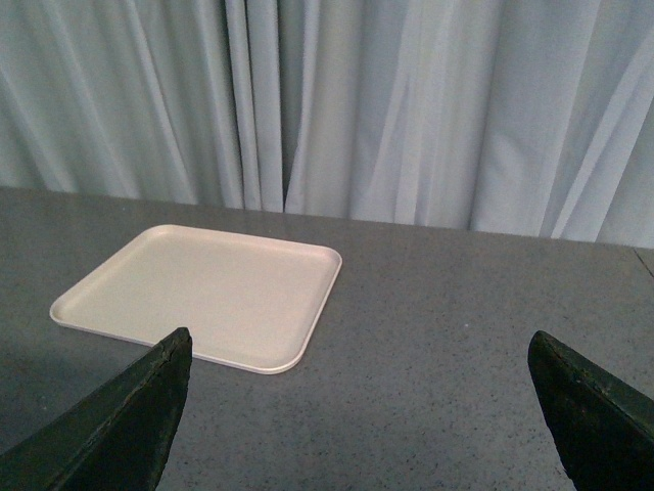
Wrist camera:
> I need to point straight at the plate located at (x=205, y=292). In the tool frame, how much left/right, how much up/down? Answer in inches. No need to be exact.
left: 6, down: 9
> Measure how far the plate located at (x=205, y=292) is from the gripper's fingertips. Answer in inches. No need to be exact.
17
